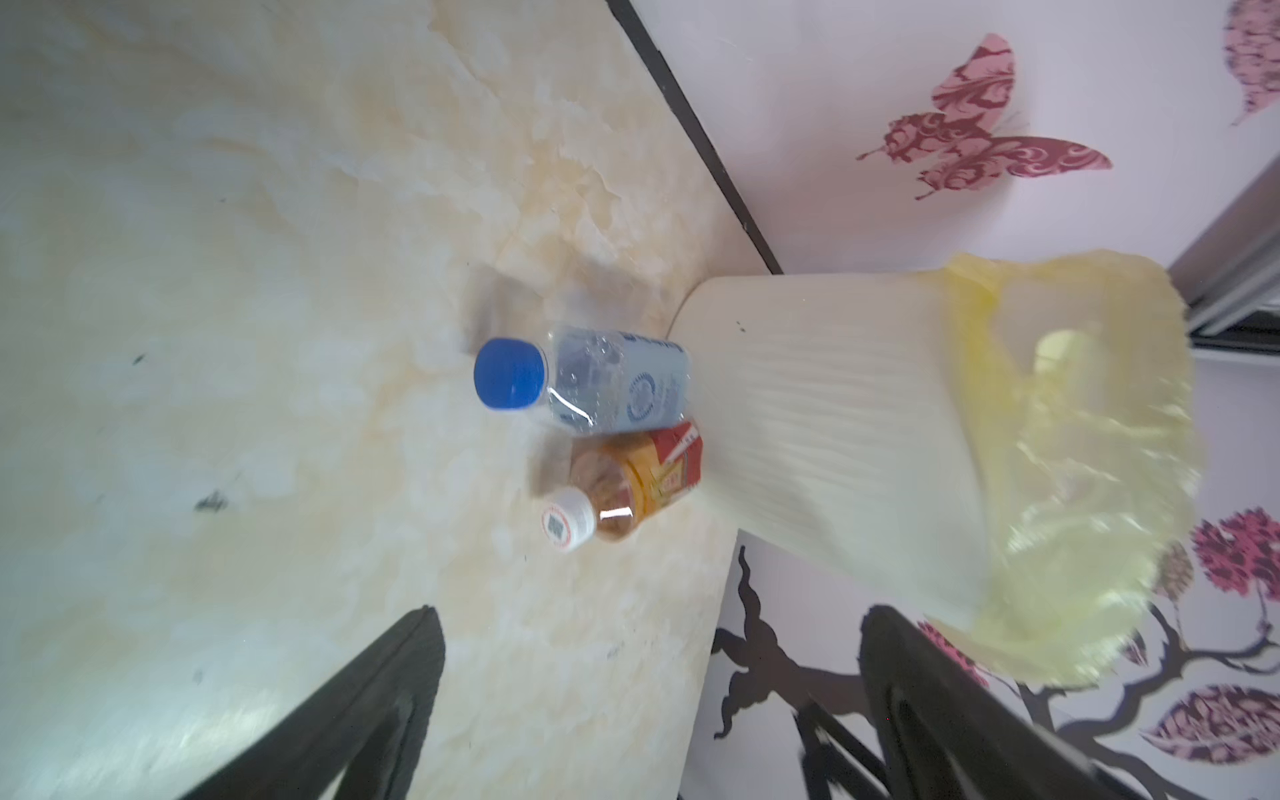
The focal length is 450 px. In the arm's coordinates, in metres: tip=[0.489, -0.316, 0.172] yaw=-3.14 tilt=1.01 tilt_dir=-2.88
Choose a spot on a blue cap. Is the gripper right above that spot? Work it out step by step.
Blue cap: pixel (509, 376)
Where the gripper would land: (308, 462)
Error right in the picture ~ 0.069 m
Error up in the picture ~ 0.024 m
Picture right, in the arm's axes = (cos(yaw), sin(yaw)) = (cos(-3.14), sin(-3.14)) = (-1.000, -0.002)
Picture up, in the arm's axes = (-sin(yaw), cos(yaw)) = (0.002, -1.000)
Move = error right * picture right + error up * picture up = 0.069 * (-1.000, -0.002) + 0.024 * (0.002, -1.000) = (-0.069, -0.024) m
Target = tip + move = (0.489, -0.316) + (-0.069, -0.024) = (0.420, -0.340) m
Length of the move = sqrt((-0.069)**2 + (-0.024)**2) = 0.073 m
Lined up (within 0.02 m)? 0.073 >= 0.02, so no
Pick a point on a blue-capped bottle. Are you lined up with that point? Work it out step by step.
Blue-capped bottle: pixel (607, 381)
Where the gripper would land: (308, 462)
Error right in the picture ~ 0.117 m
Error up in the picture ~ 0.014 m
Picture right, in the arm's axes = (cos(yaw), sin(yaw)) = (cos(-3.14), sin(-3.14)) = (-1.000, -0.002)
Picture up, in the arm's axes = (-sin(yaw), cos(yaw)) = (0.002, -1.000)
Move = error right * picture right + error up * picture up = 0.117 * (-1.000, -0.002) + 0.014 * (0.002, -1.000) = (-0.117, -0.014) m
Target = tip + move = (0.489, -0.316) + (-0.117, -0.014) = (0.372, -0.330) m
Length of the move = sqrt((-0.117)**2 + (-0.014)**2) = 0.118 m
Lined up (within 0.02 m)? 0.118 >= 0.02, so no
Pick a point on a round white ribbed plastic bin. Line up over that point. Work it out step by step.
Round white ribbed plastic bin: pixel (837, 465)
Where the gripper would land: (308, 462)
Error right in the picture ~ 0.230 m
Error up in the picture ~ -0.048 m
Picture right, in the arm's axes = (cos(yaw), sin(yaw)) = (cos(-3.14), sin(-3.14)) = (-1.000, -0.002)
Picture up, in the arm's axes = (-sin(yaw), cos(yaw)) = (0.002, -1.000)
Move = error right * picture right + error up * picture up = 0.230 * (-1.000, -0.002) + (-0.048) * (0.002, -1.000) = (-0.230, 0.048) m
Target = tip + move = (0.489, -0.316) + (-0.230, 0.048) = (0.259, -0.268) m
Length of the move = sqrt((-0.230)**2 + 0.048**2) = 0.235 m
Lined up before moving (within 0.02 m)? 0.235 >= 0.02, so no
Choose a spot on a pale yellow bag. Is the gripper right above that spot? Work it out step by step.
Pale yellow bag: pixel (1073, 357)
Where the gripper would land: (308, 462)
Error right in the picture ~ 0.237 m
Error up in the picture ~ 0.028 m
Picture right, in the arm's axes = (cos(yaw), sin(yaw)) = (cos(-3.14), sin(-3.14)) = (-1.000, -0.002)
Picture up, in the arm's axes = (-sin(yaw), cos(yaw)) = (0.002, -1.000)
Move = error right * picture right + error up * picture up = 0.237 * (-1.000, -0.002) + 0.028 * (0.002, -1.000) = (-0.237, -0.028) m
Target = tip + move = (0.489, -0.316) + (-0.237, -0.028) = (0.252, -0.344) m
Length of the move = sqrt((-0.237)**2 + (-0.028)**2) = 0.239 m
Lined up (within 0.02 m)? 0.239 >= 0.02, so no
